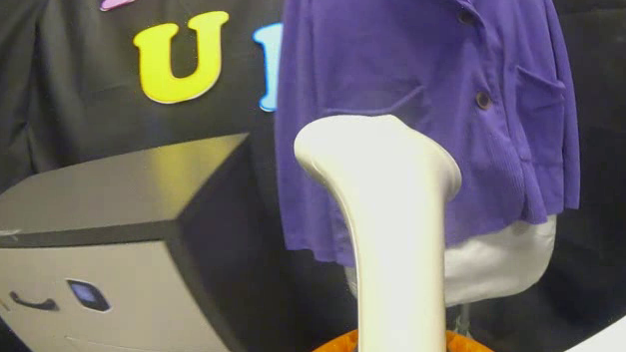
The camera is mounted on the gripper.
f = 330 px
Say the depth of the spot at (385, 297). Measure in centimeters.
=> About 10.8cm.
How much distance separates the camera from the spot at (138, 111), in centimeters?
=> About 91.6cm.
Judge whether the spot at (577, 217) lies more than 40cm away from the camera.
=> Yes.
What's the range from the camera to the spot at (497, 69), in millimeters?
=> About 329mm.
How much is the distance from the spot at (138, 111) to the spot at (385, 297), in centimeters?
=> About 104.1cm.
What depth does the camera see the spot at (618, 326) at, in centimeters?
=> About 38.2cm.
